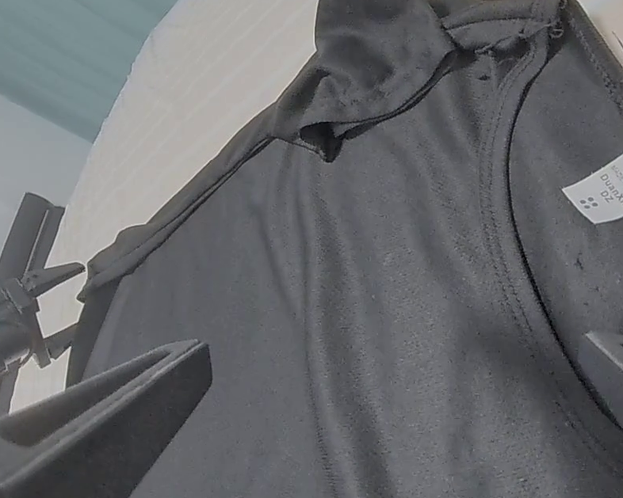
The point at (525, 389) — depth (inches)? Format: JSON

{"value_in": 4.8}

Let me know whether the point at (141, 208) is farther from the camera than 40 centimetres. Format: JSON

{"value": true}

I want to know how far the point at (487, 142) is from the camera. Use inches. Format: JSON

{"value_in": 6.2}

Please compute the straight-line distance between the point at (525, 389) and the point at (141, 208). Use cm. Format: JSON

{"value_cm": 49.9}

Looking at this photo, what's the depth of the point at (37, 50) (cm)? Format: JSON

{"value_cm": 176.8}

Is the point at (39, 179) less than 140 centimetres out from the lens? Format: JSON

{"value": false}

